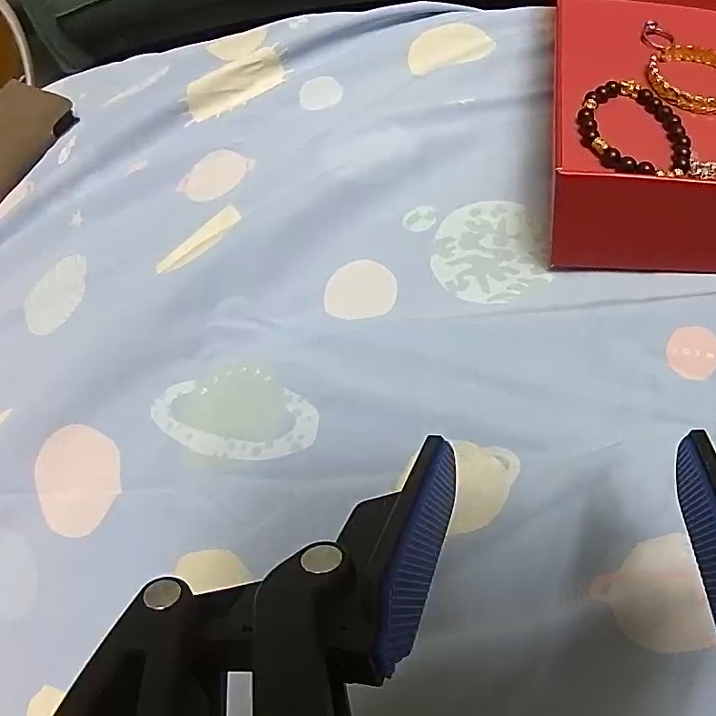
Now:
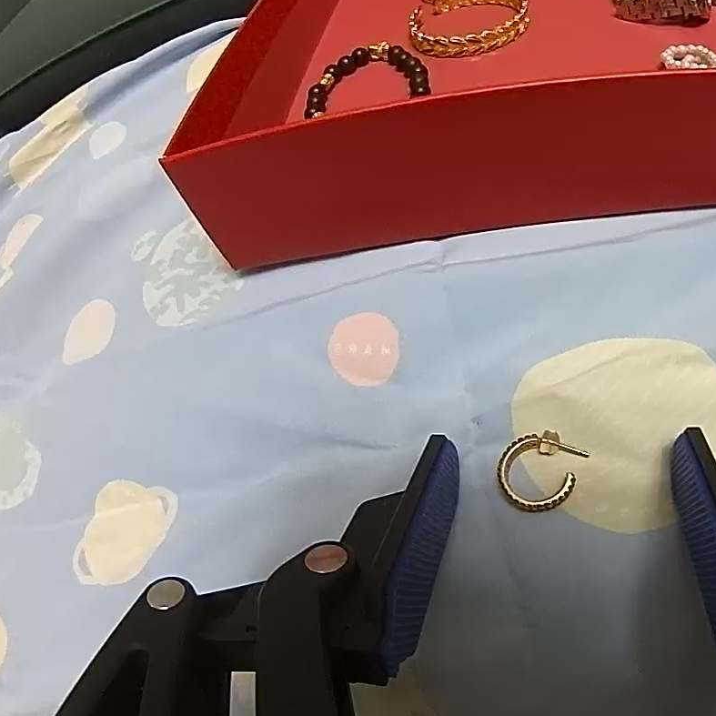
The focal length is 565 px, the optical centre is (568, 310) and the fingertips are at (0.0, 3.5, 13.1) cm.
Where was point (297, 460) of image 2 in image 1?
[635, 432]
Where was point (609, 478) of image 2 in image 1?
out of view
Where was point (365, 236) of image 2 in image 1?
[667, 262]
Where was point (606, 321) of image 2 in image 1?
out of view
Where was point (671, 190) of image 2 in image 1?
out of view
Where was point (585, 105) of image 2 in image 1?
out of view
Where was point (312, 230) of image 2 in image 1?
[629, 250]
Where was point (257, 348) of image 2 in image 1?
[589, 339]
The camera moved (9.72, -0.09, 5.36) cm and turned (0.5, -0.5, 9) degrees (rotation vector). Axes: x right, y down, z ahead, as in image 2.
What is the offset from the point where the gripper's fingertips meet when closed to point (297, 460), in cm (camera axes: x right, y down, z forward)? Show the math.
In image 1: (635, 432)
Lens distortion: too large to triangulate
Depth by eye ~ 12.4 cm
Right of the camera ~ -6.6 cm
Down from the camera ~ 3.7 cm
From the fingertips = (right, down, depth) - fingertips = (-6.6, 3.7, 12.4) - (0.0, 3.5, 13.1) = (-6.6, 0.2, -0.7) cm
Is that point where the fingertips would close? no
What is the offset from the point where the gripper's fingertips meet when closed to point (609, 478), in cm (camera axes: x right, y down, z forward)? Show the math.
In image 1: out of view, so can't triangulate
Depth by eye ~ 12.0 cm
Right of the camera = (x - centre x) * depth / focal length = (609 - 568) * 12.0 / 565 = 0.9 cm
Down from the camera = (y - centre y) * depth / focal length = (478 - 310) * 12.0 / 565 = 3.6 cm
From the fingertips = (right, down, depth) - fingertips = (0.9, 3.6, 12.0) - (0.0, 3.5, 13.1) = (0.9, 0.1, -1.1) cm
Is that point where the fingertips would close? yes
